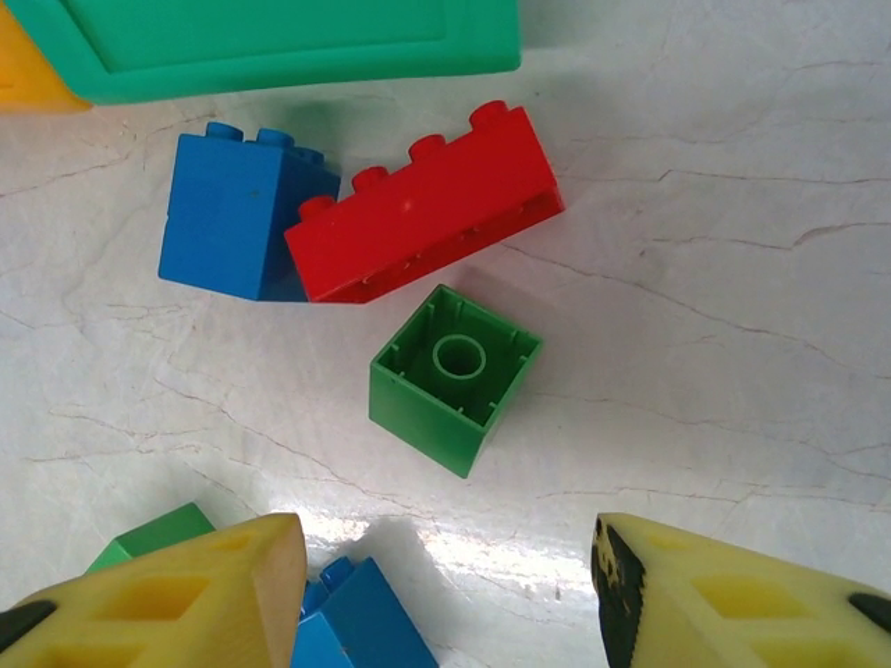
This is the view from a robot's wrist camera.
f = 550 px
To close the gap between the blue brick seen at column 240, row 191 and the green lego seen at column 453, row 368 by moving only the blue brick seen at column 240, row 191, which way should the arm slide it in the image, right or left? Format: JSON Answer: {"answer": "right"}
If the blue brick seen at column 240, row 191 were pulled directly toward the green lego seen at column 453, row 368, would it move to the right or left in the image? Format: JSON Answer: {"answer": "right"}
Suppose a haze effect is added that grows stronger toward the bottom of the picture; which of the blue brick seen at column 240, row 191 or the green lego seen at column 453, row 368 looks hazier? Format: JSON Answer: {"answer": "the green lego"}
